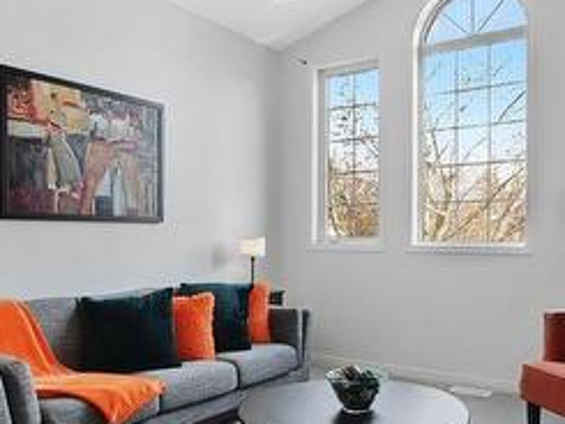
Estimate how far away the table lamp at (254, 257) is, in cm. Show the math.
Opposite edges: (250, 237), (255, 282)
Physical span ≈ 35.3 cm
Apparent span = √((255 - 250)² + (282 - 237)²) = 45 px
Focal length ≈ 590 px
Distance from the camera = focal length × physical span / apparent span = 590 × 35.3 / 45 = 462.8 cm
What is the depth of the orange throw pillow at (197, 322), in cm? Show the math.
Opposite edges: (193, 294), (196, 361)
Physical span ≈ 39.6 cm
Apparent span = √((196 - 193)² + (361 - 294)²) = 67 px
Distance from the camera = focal length × physical span / apparent span = 590 × 39.6 / 67 = 348.7 cm
